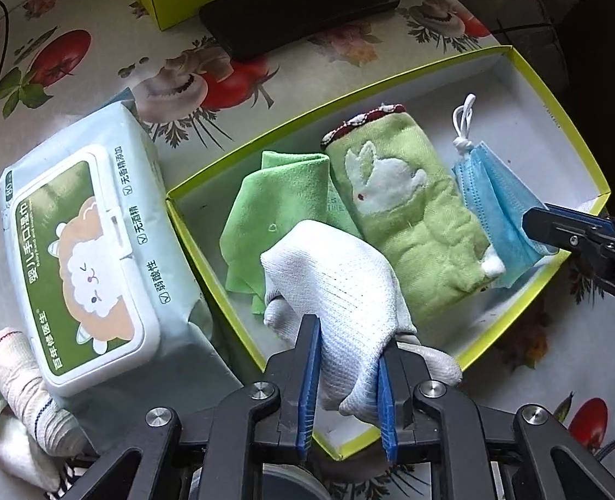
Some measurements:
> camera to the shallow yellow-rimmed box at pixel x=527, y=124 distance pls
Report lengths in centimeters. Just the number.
22.3
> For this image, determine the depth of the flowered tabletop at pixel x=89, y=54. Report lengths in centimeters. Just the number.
20.0
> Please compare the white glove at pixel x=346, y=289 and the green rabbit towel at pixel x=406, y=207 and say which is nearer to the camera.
white glove
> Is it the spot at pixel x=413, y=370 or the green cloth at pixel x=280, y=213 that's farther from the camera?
green cloth at pixel x=280, y=213
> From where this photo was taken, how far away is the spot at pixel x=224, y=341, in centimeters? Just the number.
14.2
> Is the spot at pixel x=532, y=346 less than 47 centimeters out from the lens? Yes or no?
yes
